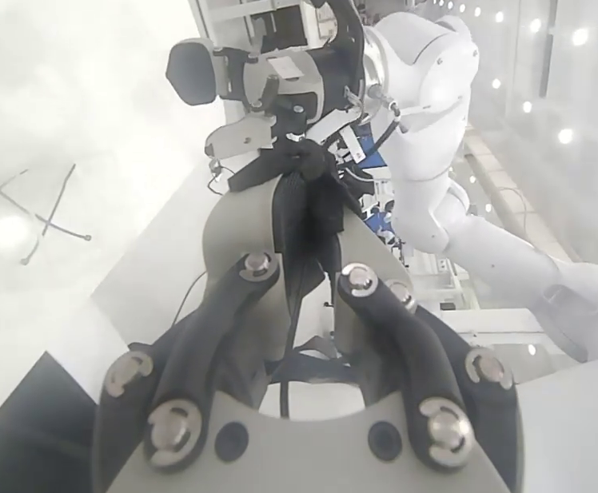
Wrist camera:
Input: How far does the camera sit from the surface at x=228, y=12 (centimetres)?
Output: 173.4 cm or so.
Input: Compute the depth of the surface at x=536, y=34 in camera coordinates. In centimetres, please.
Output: The camera is 445.1 cm from the surface at x=536, y=34.
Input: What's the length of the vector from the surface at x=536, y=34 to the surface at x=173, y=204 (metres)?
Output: Roughly 5.633 m.
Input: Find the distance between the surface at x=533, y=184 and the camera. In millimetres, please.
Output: It's 5131 mm away.
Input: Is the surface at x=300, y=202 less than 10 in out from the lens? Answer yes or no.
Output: Yes
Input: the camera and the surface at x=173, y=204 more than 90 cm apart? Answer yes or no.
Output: Yes
